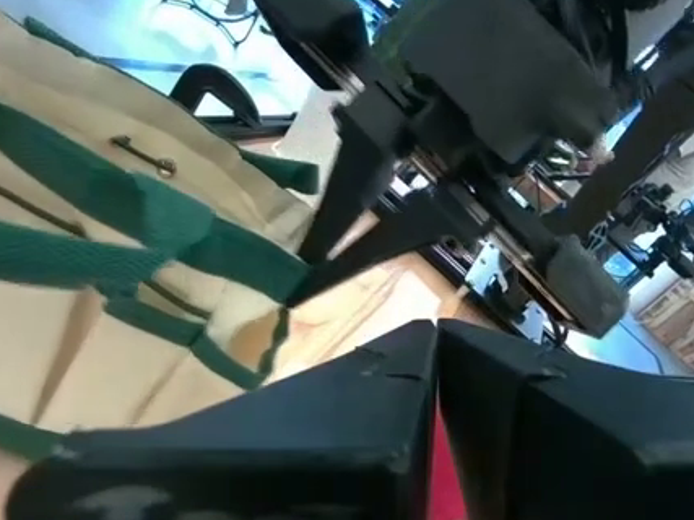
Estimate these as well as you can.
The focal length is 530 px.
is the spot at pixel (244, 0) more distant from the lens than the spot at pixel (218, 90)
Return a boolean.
True
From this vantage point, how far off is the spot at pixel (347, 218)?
0.207 meters
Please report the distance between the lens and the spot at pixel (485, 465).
0.078 meters
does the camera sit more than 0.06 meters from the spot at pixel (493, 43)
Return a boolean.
True
